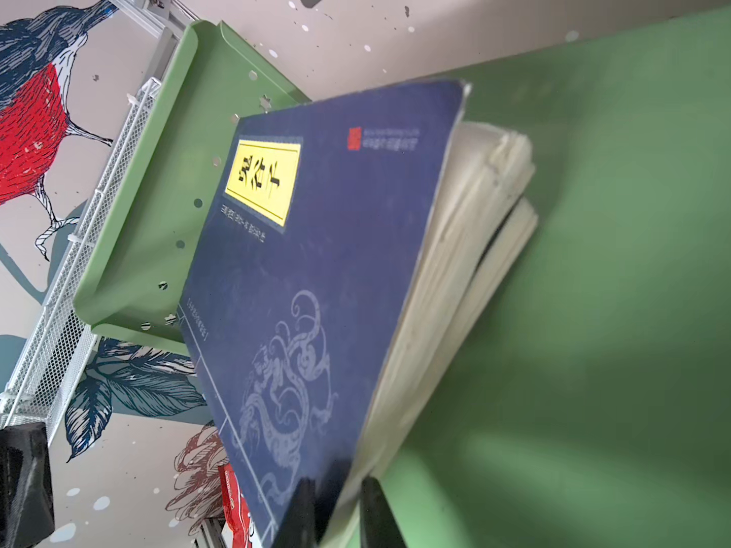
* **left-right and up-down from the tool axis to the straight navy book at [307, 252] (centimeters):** left: 1, up: 5
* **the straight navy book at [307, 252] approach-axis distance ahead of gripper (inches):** 2
